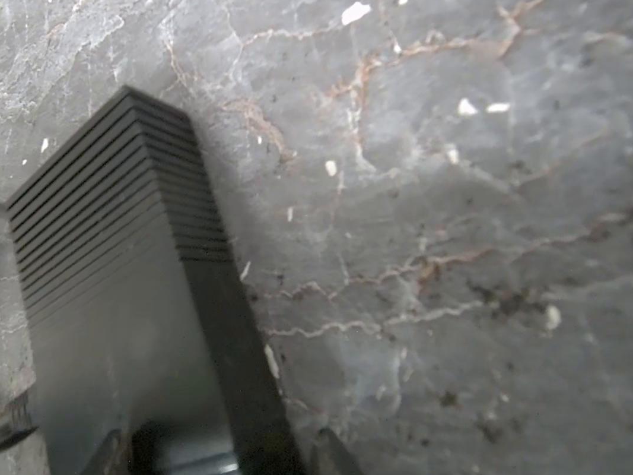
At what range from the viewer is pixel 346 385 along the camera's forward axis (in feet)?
0.331

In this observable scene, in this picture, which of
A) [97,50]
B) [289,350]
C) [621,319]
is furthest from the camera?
[97,50]

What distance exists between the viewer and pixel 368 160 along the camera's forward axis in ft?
0.339

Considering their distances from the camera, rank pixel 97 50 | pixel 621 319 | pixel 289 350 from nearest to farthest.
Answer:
pixel 621 319
pixel 289 350
pixel 97 50

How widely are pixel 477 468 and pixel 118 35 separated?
167 millimetres

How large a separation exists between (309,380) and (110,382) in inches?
2.00

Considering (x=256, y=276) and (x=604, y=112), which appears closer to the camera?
(x=604, y=112)

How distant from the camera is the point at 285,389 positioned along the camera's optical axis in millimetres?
106

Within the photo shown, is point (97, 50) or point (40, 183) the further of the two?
point (97, 50)

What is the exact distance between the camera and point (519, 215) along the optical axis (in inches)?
3.63

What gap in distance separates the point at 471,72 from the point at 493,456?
7.5 cm

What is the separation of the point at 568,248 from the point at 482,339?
0.89 inches

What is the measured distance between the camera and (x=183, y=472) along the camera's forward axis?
85 millimetres

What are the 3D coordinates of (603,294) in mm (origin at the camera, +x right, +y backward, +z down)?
(50, -87, 9)

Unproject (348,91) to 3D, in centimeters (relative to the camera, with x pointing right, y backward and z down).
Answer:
(0.7, -10.6, -3.5)

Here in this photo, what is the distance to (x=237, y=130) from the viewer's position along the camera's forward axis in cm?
11.7

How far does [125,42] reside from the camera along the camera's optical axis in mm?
139

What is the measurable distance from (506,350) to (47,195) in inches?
4.85

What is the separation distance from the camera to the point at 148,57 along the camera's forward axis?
0.438ft

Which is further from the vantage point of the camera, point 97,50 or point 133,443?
point 97,50

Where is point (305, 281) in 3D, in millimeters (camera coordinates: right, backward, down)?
(-4, -106, 11)

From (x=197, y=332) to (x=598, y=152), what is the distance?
8.6cm

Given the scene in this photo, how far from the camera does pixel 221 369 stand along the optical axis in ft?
0.289
